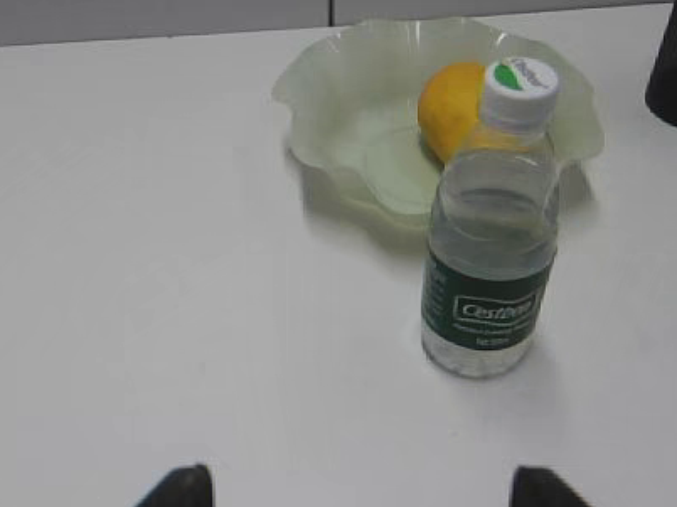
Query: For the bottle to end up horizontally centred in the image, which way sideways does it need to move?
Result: left
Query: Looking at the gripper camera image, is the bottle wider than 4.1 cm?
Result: yep
